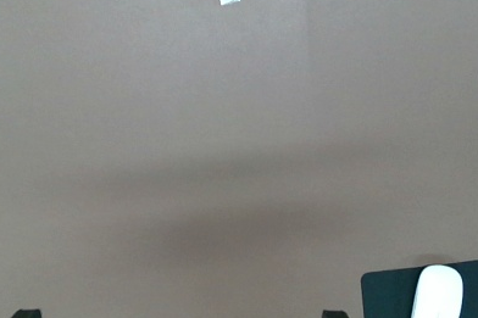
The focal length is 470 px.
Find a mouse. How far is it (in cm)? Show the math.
Location: (437, 303)
Opposite edges: (414, 301), (461, 309)
Size in pixels = √((461 - 414)² + (309 - 301)²) = 48 px
Real size ≈ 6.1 cm
Distance from the camera = focal length × real size / size in pixels = 470 × 6.1 / 48 = 59.7 cm
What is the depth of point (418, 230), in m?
0.62
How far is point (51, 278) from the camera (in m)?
0.65
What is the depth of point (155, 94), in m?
0.60
